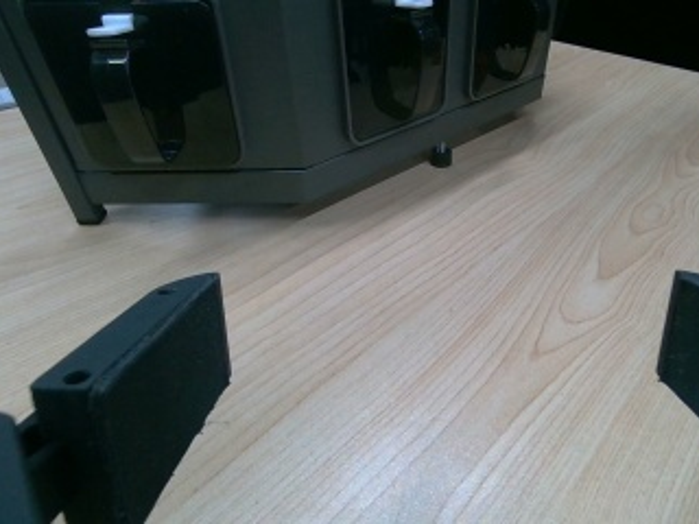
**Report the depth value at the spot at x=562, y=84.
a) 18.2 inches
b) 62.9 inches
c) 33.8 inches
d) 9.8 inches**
a) 18.2 inches

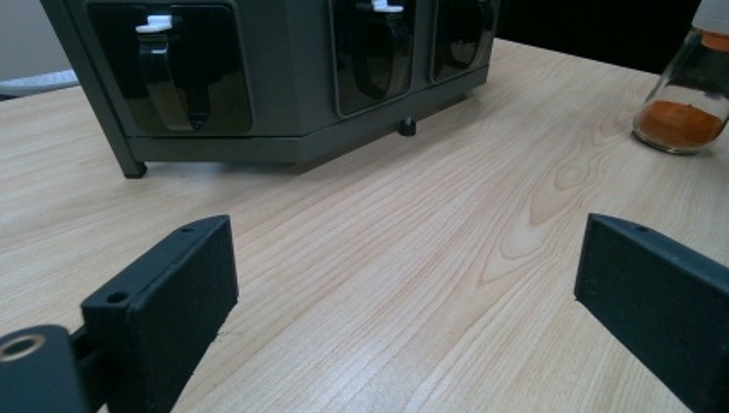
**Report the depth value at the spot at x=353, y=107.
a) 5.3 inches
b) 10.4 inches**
b) 10.4 inches

